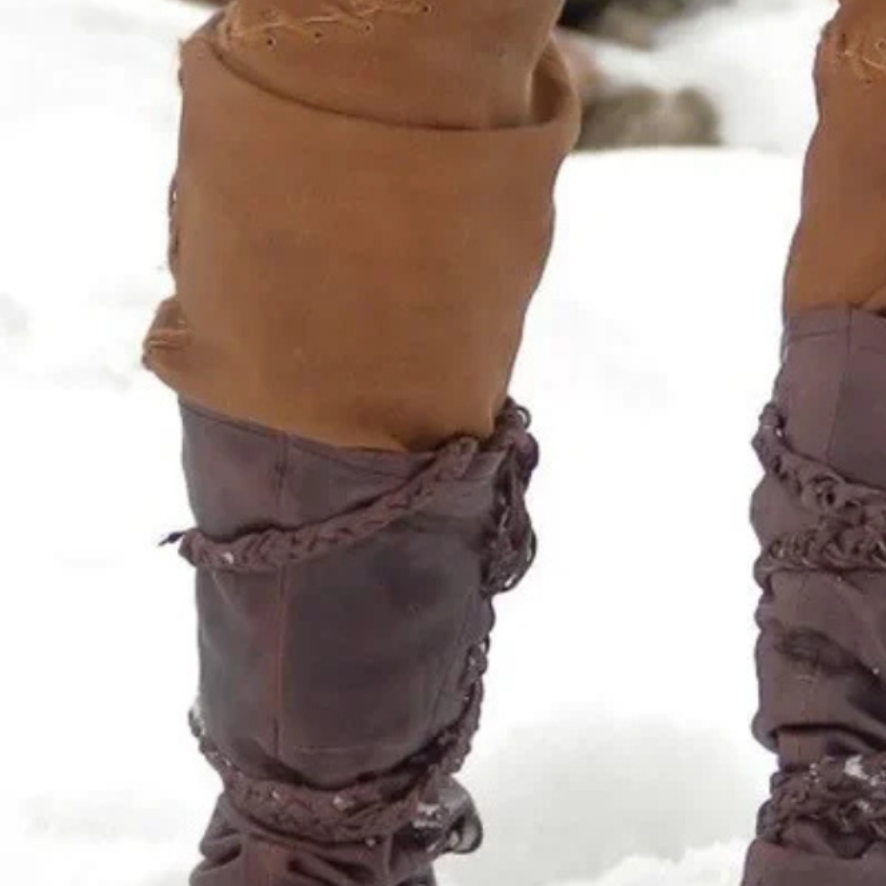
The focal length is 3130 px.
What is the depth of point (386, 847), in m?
1.491
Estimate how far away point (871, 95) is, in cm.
131.8
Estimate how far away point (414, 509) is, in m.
1.398
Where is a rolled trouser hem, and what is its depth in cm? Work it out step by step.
Position in the image: (352, 260)
Edges: (176, 276), (549, 240)
Apparent size = sqrt((549 - 176)^2 + (276 - 240)^2) = 375 px
Actual size ≈ 16.3 cm
Distance = focal length * actual size / apparent size = 3130 * 16.3 / 375 = 136.1 cm
